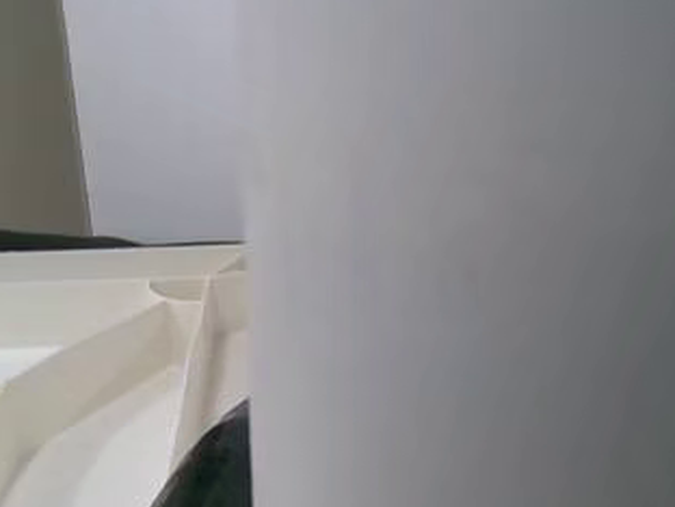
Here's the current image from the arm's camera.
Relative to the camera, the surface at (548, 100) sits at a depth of 0.045 m.
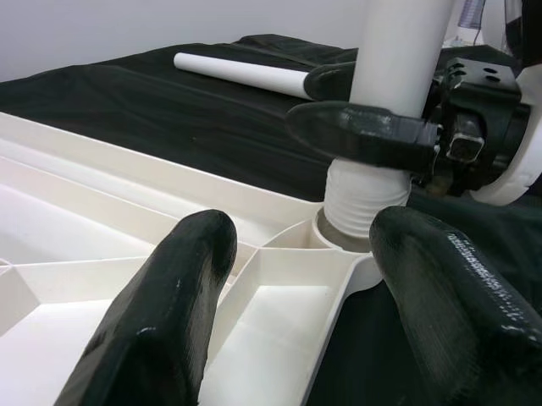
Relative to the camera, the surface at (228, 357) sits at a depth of 0.168 m.
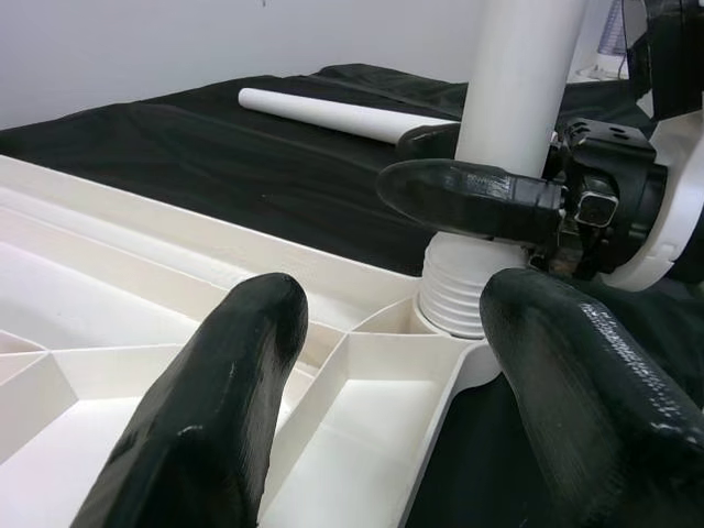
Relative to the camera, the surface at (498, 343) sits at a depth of 0.093 m.
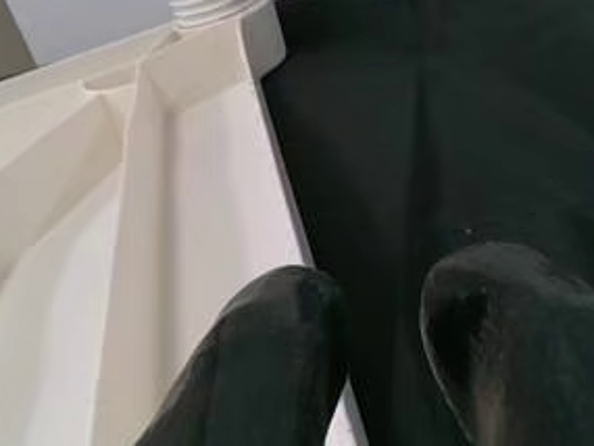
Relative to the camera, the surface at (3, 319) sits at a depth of 0.299 m.
